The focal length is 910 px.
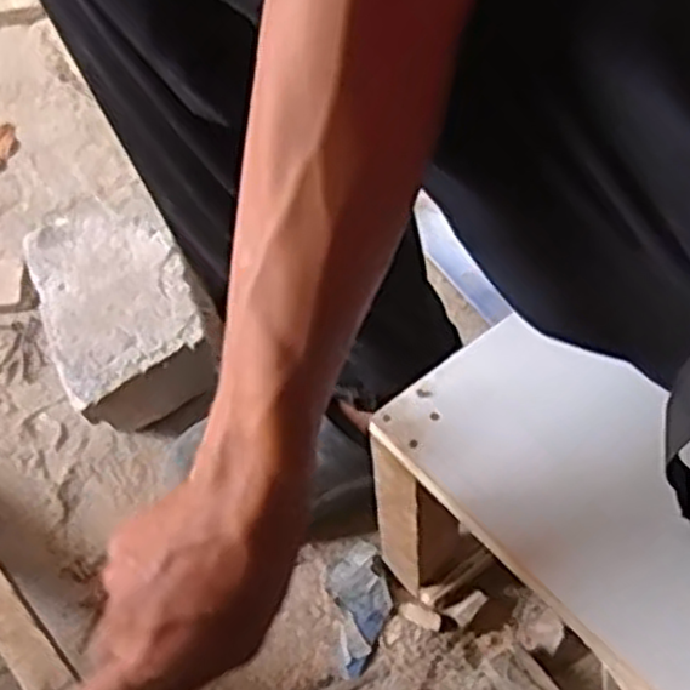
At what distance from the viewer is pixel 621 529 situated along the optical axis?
1.512 ft

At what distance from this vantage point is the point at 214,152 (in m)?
0.539

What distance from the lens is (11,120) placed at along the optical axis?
1052mm

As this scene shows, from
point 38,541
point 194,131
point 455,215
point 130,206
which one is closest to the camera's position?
point 455,215

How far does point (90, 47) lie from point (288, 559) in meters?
0.299

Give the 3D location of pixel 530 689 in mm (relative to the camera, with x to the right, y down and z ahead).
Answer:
(129, 240, 599)

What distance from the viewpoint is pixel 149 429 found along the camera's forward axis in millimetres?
792

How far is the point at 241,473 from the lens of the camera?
39.4 cm

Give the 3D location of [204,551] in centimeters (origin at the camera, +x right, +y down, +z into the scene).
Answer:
(-6.2, 9.2, 39.7)

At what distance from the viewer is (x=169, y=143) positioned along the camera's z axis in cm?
55.0

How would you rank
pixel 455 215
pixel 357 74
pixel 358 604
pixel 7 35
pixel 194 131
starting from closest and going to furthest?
pixel 357 74 → pixel 455 215 → pixel 194 131 → pixel 358 604 → pixel 7 35

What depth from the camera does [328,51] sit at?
34.3 cm

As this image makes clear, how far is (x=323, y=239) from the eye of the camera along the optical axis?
0.365m

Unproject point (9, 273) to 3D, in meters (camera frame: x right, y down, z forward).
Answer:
(-0.318, -0.063, 0.903)

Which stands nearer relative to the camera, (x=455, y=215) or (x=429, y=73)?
(x=429, y=73)

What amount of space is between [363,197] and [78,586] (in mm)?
468

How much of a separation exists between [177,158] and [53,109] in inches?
23.03

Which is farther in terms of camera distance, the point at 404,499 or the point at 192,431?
the point at 192,431

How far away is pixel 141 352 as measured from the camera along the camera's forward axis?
750 mm

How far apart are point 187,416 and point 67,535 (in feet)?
0.478

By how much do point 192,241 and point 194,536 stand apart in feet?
0.872

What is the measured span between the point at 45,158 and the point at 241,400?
2.362ft

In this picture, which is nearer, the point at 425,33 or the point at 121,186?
the point at 425,33
